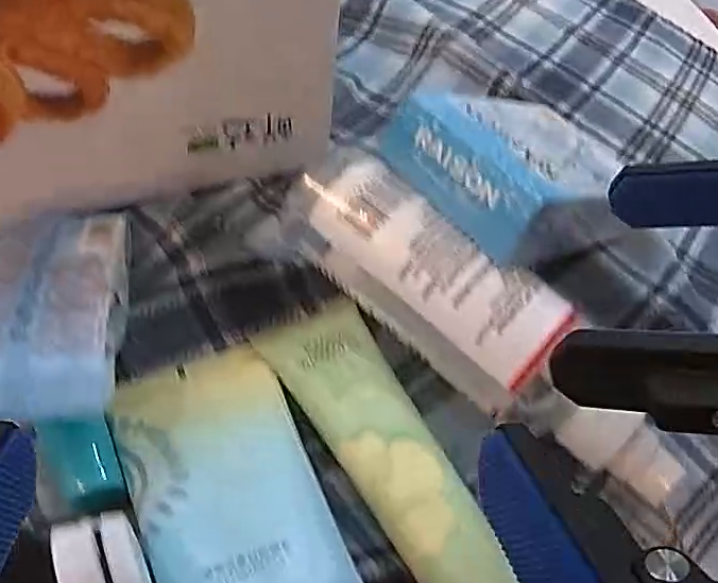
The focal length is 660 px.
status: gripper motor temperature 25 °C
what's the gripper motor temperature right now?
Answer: the gripper motor is at 25 °c.
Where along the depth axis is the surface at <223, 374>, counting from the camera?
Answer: It's 18.3 centimetres away.
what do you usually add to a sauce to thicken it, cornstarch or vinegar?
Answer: cornstarch
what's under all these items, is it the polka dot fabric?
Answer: no, the fabric is plaid
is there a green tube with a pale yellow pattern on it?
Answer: yes, there is
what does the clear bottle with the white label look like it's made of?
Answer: clear plastic
